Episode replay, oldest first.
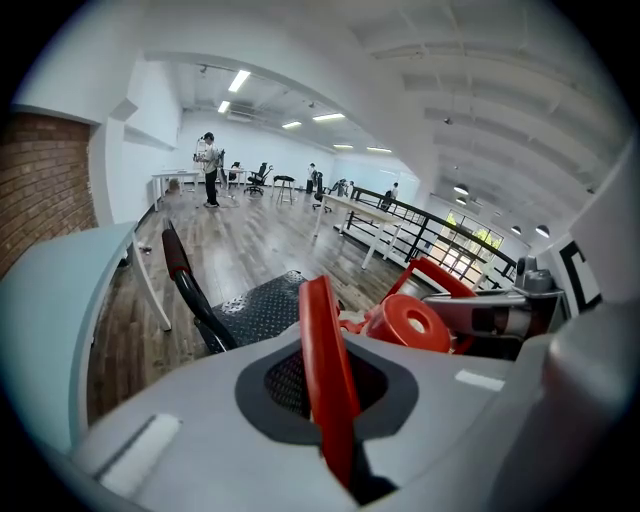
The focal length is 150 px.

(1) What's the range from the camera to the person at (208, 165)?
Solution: approx. 244 cm
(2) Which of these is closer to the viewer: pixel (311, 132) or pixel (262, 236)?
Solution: pixel (262, 236)
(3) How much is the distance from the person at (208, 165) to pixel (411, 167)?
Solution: approx. 550 cm
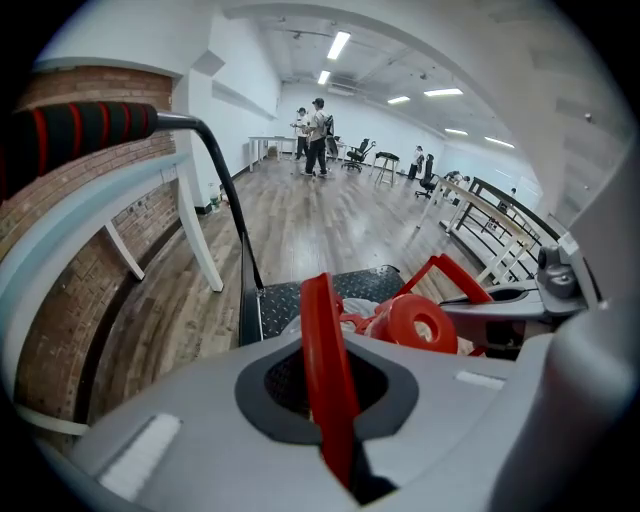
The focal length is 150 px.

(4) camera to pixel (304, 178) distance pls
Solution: approx. 276 cm
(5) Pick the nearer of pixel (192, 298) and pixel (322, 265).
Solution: pixel (192, 298)
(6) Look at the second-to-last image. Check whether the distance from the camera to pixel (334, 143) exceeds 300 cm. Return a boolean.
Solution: true
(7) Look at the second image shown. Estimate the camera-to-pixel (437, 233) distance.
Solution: approx. 186 cm
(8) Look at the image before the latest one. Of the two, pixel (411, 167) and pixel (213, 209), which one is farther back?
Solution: pixel (411, 167)
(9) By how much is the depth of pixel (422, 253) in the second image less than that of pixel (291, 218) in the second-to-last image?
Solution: 177 cm
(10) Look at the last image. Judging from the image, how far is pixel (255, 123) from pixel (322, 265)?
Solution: approx. 391 cm
